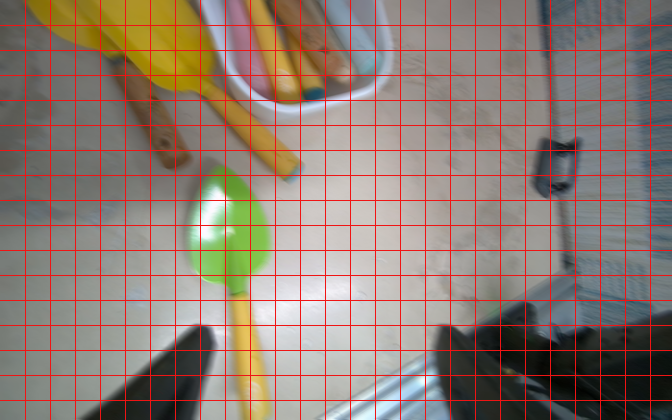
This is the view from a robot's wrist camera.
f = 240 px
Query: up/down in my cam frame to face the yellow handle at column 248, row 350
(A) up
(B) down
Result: B
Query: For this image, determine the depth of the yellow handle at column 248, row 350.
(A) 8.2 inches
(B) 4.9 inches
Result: A
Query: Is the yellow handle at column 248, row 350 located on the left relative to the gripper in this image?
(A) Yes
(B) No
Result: A
